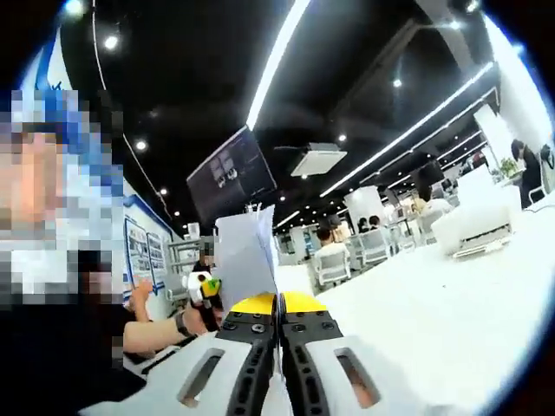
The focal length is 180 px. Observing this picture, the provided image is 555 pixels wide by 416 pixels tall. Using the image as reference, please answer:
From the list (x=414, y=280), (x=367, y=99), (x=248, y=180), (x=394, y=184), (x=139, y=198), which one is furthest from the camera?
(x=394, y=184)

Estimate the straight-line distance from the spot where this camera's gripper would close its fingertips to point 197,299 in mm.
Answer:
284

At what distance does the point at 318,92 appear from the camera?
86.17 inches

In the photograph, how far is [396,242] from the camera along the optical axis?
280.9 centimetres

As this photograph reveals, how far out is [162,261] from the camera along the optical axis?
140.37 inches

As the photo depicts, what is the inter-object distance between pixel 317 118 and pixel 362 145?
5.113 ft

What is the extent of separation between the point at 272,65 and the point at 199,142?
181.4cm

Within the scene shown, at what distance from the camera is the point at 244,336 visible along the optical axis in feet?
0.20

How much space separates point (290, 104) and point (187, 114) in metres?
1.48

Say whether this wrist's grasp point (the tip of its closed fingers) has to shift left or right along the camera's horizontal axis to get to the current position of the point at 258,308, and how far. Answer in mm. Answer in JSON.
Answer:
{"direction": "left", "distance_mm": 22}

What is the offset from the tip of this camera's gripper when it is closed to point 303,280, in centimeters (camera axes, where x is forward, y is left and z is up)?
(197.5, -30.2, -79.9)

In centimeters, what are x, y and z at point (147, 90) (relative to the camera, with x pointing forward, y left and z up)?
(138.8, 154.5, 142.3)

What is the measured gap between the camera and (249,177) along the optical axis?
853mm

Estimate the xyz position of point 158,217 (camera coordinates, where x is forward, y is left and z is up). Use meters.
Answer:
(3.867, 3.002, -0.167)

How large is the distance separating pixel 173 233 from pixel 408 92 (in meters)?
6.95

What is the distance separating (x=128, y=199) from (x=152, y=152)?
0.87 meters

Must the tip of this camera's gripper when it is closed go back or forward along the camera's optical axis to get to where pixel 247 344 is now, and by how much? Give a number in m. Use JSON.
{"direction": "back", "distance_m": 0.072}

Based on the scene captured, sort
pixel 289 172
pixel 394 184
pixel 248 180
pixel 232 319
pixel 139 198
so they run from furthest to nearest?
pixel 394 184
pixel 289 172
pixel 139 198
pixel 248 180
pixel 232 319

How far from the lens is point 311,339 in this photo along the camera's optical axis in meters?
0.06

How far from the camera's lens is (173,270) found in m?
4.26

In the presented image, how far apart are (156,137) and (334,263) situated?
3330mm

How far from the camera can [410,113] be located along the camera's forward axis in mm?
2646

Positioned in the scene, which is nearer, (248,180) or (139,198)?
(248,180)

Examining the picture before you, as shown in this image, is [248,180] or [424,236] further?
[424,236]

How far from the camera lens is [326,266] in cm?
261.8

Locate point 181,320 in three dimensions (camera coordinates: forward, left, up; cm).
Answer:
(33.8, 23.4, -26.6)
